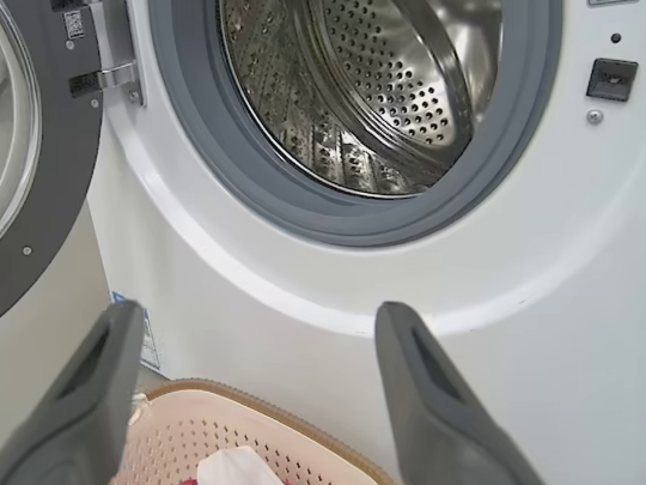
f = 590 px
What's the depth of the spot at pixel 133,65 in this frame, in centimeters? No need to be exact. About 54 centimeters
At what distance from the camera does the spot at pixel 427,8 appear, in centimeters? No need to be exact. About 76 centimeters
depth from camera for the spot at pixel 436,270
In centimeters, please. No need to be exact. About 47 centimeters
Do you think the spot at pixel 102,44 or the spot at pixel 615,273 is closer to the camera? The spot at pixel 615,273
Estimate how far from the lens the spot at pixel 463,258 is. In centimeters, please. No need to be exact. About 46 centimeters
